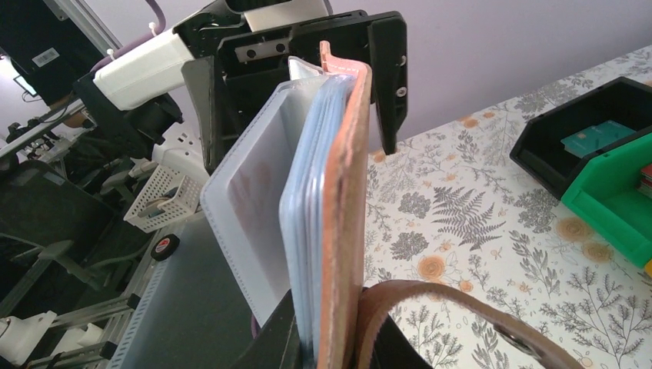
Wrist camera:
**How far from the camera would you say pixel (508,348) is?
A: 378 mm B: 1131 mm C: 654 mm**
A

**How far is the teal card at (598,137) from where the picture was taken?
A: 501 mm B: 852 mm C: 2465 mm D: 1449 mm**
A

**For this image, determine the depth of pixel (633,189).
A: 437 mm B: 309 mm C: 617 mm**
A

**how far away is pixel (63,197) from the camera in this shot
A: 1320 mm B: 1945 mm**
B

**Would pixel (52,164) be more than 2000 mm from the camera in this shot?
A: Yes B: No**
A

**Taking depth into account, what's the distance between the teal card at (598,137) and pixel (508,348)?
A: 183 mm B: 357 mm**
B

